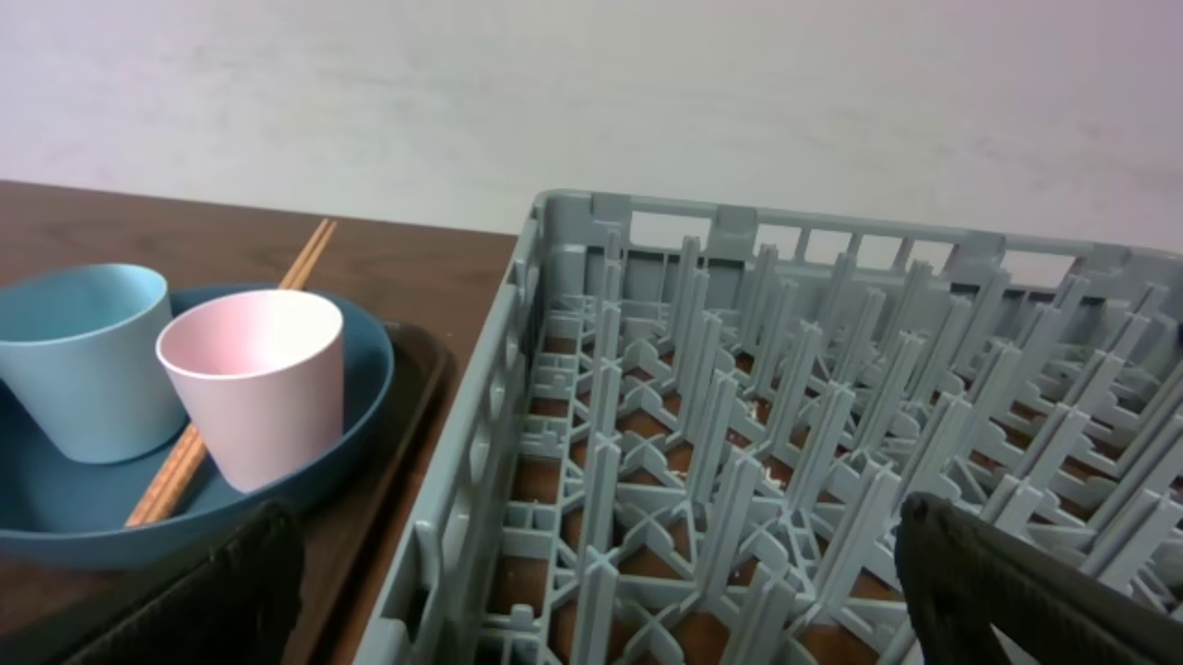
**From this photo, how wide is the pink cup at (248,351) (cm)? Digits only.**
7.0

**Estimate the distance that separates the light blue cup at (84,314) and the large round blue plate at (67,499). Report lengths in cm. Digits only.**
9.1

**Let me check the distance from the brown serving tray at (39,590) to the pink cup at (248,351). Report lengths in cm. Digits only.**
12.6

